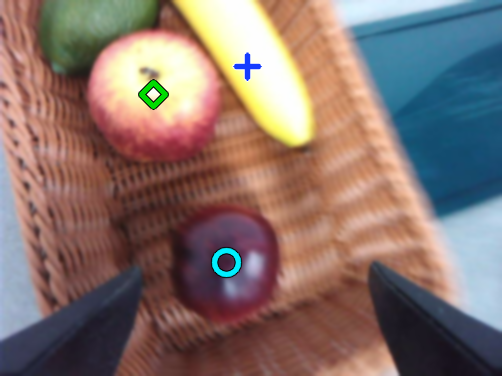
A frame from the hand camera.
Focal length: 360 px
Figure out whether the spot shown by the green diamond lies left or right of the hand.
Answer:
Compared with the jaws, the spot shown by the green diamond is off to the left.
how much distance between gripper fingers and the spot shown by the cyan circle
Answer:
From the fingertips, the distance to the spot shown by the cyan circle comes to 50 mm.
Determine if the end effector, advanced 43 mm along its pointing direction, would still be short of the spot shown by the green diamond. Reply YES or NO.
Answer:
YES.
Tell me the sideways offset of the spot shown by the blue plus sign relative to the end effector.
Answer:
The sideways correction needed to align the end effector with the spot shown by the blue plus sign is 7 mm to the left.
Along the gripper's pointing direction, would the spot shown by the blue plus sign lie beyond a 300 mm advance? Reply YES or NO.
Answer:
NO.
